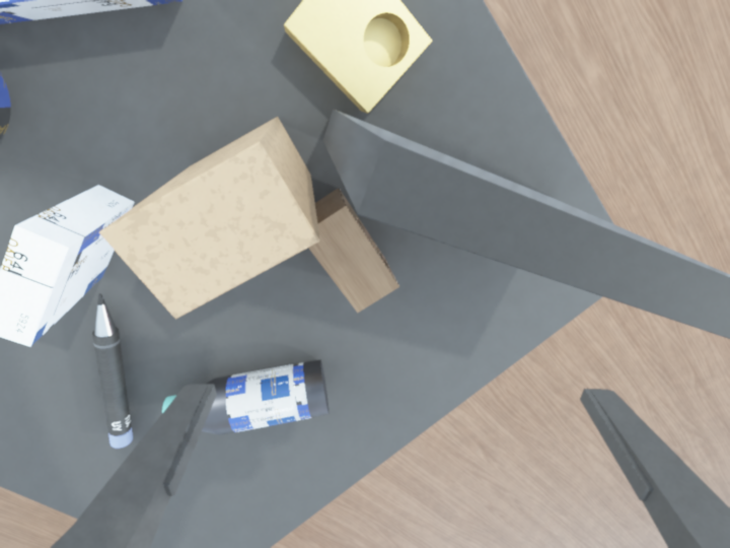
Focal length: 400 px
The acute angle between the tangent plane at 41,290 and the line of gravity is 90 deg.
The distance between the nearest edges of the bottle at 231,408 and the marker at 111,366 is 36 millimetres.
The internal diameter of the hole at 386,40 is 28 millimetres.
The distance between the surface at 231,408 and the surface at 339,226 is 174 millimetres.
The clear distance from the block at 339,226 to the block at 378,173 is 28 millimetres.
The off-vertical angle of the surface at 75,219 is 0 deg.
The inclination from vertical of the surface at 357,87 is 90 deg.
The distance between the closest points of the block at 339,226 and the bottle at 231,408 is 71 millimetres.
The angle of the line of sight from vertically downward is 26 deg.
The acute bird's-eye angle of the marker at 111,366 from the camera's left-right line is 82 deg.
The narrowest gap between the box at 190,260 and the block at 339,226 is 20 millimetres.
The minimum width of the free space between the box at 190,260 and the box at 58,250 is 48 millimetres.
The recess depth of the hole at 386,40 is 22 millimetres.
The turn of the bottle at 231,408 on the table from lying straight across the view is 6 deg.
